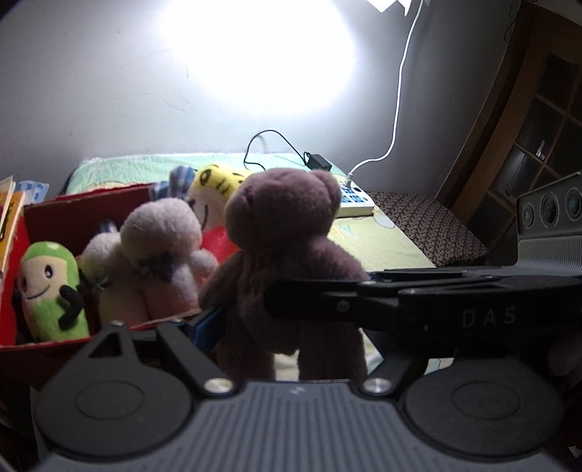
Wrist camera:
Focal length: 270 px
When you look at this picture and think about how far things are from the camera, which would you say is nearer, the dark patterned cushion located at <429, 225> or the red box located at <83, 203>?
red box
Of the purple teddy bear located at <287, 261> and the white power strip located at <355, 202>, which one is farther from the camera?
white power strip
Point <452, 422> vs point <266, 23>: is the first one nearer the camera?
Yep.
